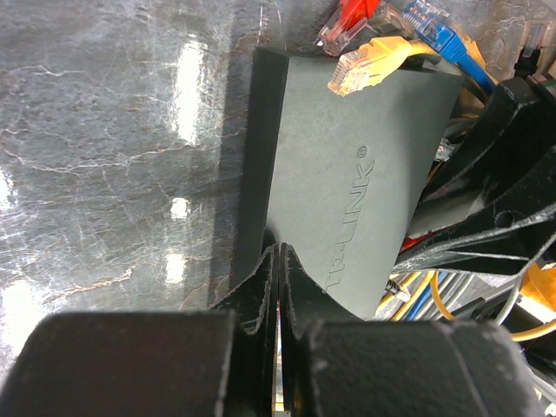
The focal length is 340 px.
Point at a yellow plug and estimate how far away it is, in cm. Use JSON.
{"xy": [363, 67], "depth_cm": 12.1}
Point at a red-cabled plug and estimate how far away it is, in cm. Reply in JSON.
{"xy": [352, 13], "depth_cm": 13.6}
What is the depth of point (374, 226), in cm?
18.5
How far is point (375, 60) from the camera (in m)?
0.123
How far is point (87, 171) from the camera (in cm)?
12.1
